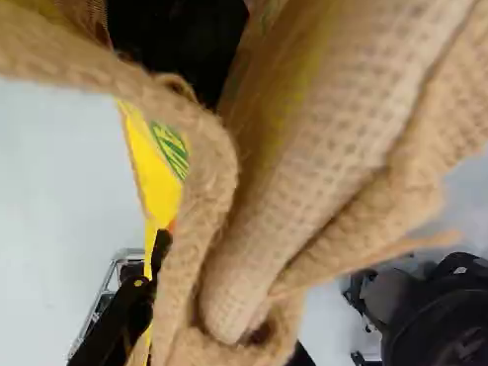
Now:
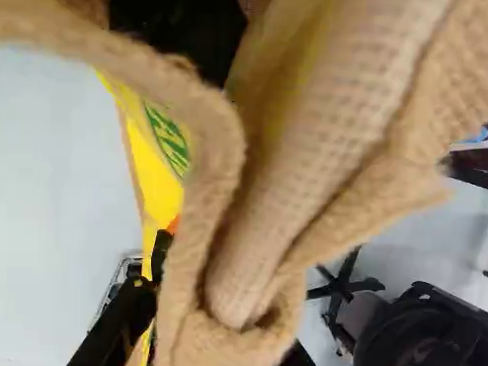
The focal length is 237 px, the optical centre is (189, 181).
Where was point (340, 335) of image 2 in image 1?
[366, 313]
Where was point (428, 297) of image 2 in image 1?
[464, 270]
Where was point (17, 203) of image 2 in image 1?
out of view
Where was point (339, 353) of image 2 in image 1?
[368, 330]
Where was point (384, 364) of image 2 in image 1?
[420, 360]
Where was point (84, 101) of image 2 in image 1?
[25, 101]
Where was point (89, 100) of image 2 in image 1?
[31, 99]
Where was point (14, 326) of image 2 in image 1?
[19, 350]
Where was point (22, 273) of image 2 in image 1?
[11, 297]
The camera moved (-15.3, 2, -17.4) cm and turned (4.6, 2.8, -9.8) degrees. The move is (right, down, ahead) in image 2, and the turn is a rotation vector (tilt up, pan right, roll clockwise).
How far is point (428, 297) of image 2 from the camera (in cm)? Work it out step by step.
In image 1: (464, 270)
Lens distortion: too large to triangulate
Depth ~ 85.4 cm
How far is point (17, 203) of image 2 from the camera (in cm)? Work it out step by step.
In image 1: out of view, so can't triangulate
Depth ~ 121.5 cm
